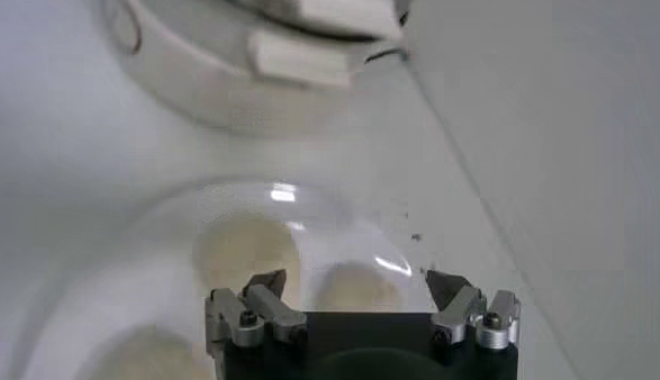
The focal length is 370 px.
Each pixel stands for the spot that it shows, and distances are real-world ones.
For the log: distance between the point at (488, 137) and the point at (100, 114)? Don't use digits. Forty-five centimetres.
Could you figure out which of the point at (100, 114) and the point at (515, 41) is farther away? The point at (515, 41).
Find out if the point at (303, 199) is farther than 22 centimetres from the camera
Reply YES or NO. YES.
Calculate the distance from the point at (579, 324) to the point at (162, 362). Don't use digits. Forty-five centimetres.
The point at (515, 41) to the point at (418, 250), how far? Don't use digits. Twenty-eight centimetres.
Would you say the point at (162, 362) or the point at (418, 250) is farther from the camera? The point at (418, 250).
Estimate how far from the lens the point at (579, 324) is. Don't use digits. Forty-three centimetres.
